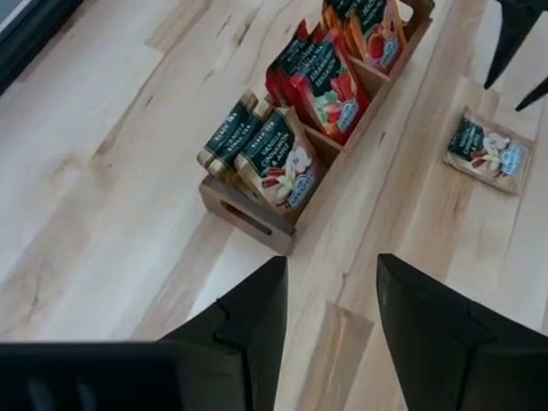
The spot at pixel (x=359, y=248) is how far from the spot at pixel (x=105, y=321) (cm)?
Around 19.8 centimetres.
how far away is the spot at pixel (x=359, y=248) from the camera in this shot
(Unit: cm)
Around 29.9 centimetres.
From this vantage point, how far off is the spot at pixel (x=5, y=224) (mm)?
Around 292 millimetres.
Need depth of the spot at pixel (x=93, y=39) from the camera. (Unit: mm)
Around 349 millimetres.
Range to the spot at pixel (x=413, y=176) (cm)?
Around 32.2 centimetres.
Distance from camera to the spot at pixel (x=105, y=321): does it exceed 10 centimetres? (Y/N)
Y.
